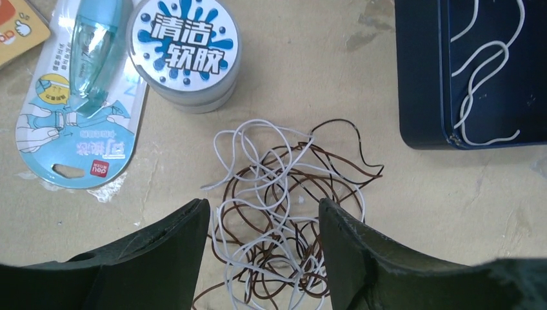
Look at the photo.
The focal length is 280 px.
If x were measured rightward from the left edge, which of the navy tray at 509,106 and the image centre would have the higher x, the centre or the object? the object
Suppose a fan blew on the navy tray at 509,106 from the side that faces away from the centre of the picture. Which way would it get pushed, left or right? left
